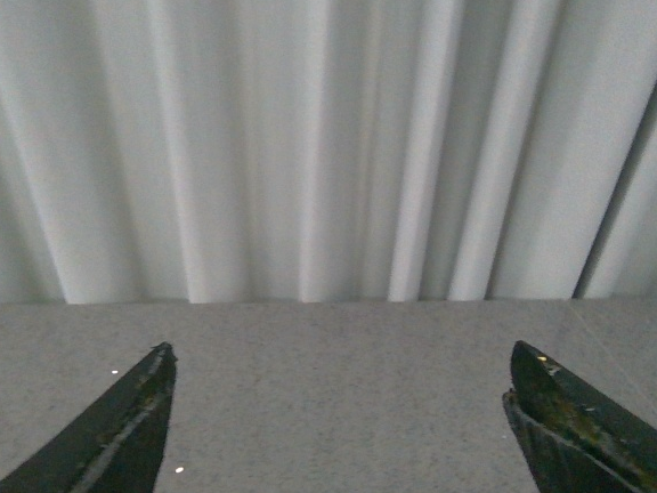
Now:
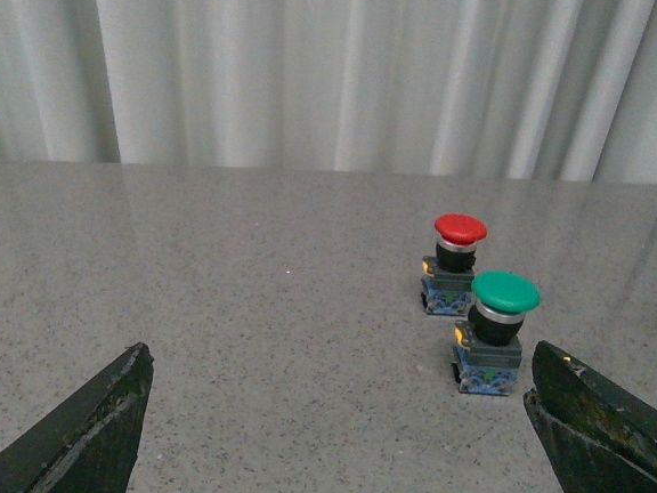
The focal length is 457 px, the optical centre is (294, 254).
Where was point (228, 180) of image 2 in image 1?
[57, 336]
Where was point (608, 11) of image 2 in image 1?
[472, 134]
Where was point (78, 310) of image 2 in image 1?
out of view
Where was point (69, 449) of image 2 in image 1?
on the gripper
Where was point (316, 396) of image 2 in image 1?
out of view
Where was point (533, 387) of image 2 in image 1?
on the gripper
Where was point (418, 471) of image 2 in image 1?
out of view
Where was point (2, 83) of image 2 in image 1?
out of view
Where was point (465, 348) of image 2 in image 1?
out of view
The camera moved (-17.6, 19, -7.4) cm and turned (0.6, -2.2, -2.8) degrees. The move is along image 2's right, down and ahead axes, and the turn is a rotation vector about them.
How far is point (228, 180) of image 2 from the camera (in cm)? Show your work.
Same point in image 1: (57, 336)
Lens distortion: small
With the camera's turn undone = (57, 336) rotated by (-0.6, 2.2, 2.8) degrees = (75, 328)
Parallax in x = 75 - 228 = -153 px
Pixels from centre = 75 - 294 = -219 px
Depth = (focal length * move right - pixels from centre * move ahead) / parallax = (457 * (-17.6) - (-219) * (-7.4)) / (-153) = (-8043.2 - 1620.6) / (-153) = -9663.8 / (-153) = 63.2 cm
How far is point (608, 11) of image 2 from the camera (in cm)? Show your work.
Same point in image 1: (472, 134)
Lens distortion: small
With the camera's turn undone = (472, 134) rotated by (-0.6, 2.2, 2.8) degrees = (498, 147)
Parallax in y = 147 - 11 = 136 px
Pixels from centre = 147 - 254 = -107 px
Depth = (focal length * move down - pixels from centre * move ahead) / parallax = (457 * 19 - (-107) * (-7.4)) / 136 = (8683 - 791.8) / 136 = 7891.2 / 136 = 58.0 cm
